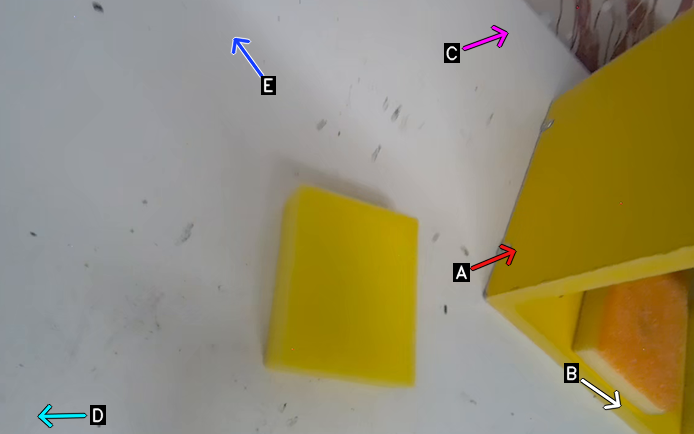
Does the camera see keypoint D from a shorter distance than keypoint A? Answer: yes
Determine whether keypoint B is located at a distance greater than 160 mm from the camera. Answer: yes
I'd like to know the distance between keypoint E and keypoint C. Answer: 252 mm
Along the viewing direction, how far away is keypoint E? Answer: 250 mm
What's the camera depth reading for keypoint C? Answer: 393 mm
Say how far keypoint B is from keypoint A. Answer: 120 mm
